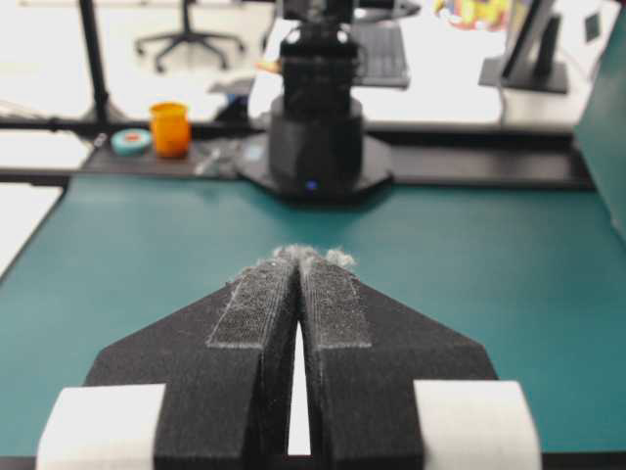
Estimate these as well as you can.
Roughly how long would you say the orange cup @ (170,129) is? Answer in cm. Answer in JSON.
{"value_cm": 7.8}

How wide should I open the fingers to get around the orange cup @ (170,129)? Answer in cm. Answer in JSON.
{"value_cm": 4.9}

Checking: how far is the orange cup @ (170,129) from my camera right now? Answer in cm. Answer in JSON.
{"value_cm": 84.9}

